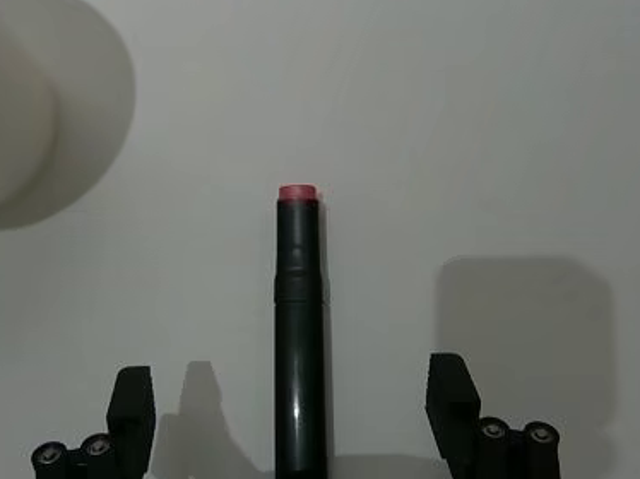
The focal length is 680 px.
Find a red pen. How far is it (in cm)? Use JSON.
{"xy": [296, 288], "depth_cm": 20.1}
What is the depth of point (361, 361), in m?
0.211
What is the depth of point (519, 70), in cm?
23.0
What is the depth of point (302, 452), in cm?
19.1
